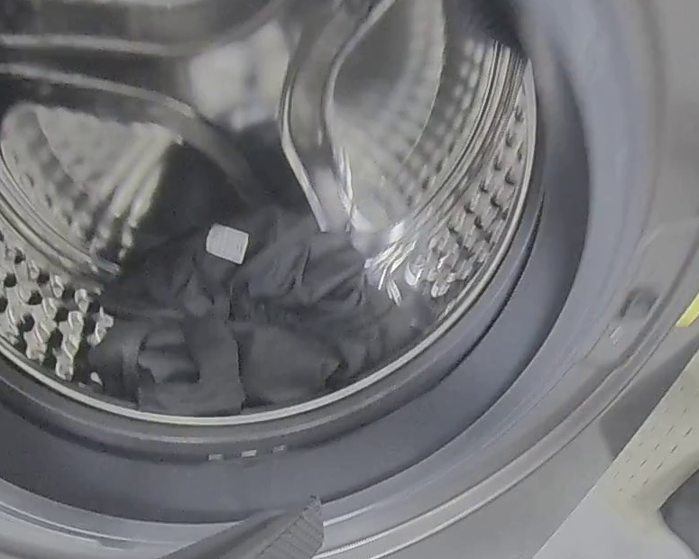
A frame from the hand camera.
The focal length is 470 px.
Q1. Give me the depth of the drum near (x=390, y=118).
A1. About 439 millimetres.

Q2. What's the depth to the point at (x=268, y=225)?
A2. 391 millimetres.

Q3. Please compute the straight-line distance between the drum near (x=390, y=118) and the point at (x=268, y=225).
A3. Somewhere around 156 millimetres.

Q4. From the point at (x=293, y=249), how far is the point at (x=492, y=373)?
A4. Best guess: 195 millimetres.

